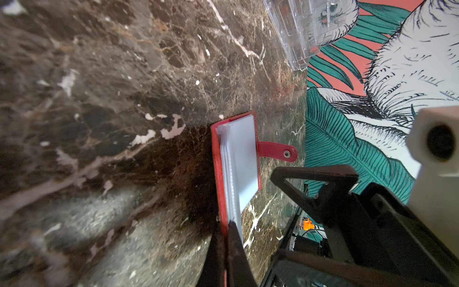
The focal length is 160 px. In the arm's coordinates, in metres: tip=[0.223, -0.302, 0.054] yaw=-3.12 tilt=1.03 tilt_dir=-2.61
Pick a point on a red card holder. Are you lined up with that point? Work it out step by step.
Red card holder: pixel (281, 151)
Where the gripper would land if it went straight down: (176, 212)
Offset right in the image ≈ 0.121 m
Offset up in the image ≈ 0.032 m
Image right, in the arm's axes = (cos(yaw), sin(yaw)) = (cos(-3.12), sin(-3.12)) = (-1.000, -0.022)
Image up, in the arm's axes = (-sin(yaw), cos(yaw)) = (0.022, -1.000)
Move = offset right × image right + offset up × image up = 0.121 × (-1.000, -0.022) + 0.032 × (0.022, -1.000) = (-0.120, -0.035) m
New position = tip + move = (0.223, -0.302) + (-0.120, -0.035) = (0.103, -0.337) m
Length of the move = √((-0.120)² + (-0.035)²) = 0.125 m
Lined up (within 0.02 m)? 0.125 ≥ 0.02, so no
